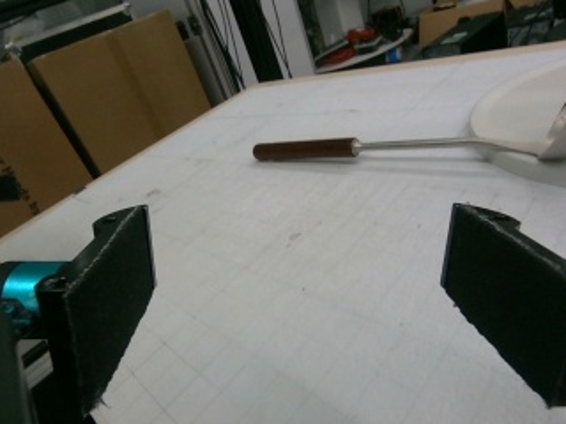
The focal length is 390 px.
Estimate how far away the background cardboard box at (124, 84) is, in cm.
203.4
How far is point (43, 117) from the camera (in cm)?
178.0
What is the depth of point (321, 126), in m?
0.443
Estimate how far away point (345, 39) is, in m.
2.934
